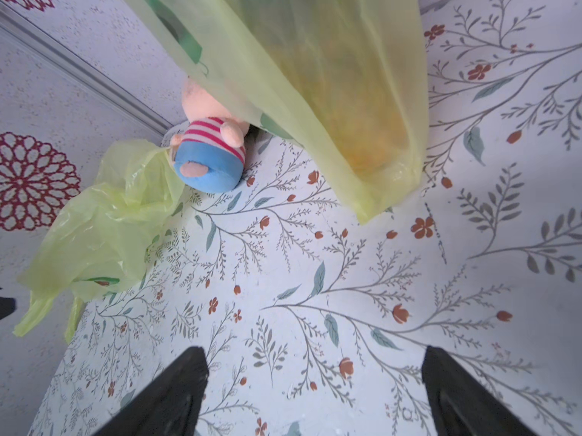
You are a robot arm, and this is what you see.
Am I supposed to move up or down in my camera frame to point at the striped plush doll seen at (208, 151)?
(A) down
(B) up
(B)
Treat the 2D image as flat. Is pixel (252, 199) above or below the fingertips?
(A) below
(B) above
(B)
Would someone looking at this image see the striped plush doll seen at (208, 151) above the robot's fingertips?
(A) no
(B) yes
(B)
